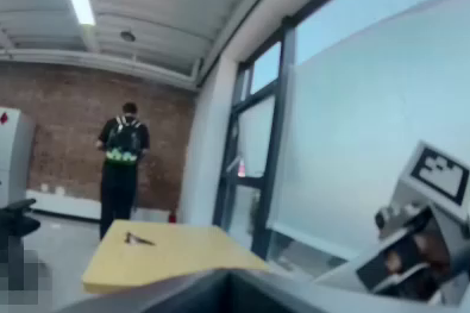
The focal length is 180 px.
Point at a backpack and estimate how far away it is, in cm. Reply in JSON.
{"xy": [124, 142], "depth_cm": 162.0}
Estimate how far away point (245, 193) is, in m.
1.95
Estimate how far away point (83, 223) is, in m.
2.41
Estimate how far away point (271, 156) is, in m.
1.28
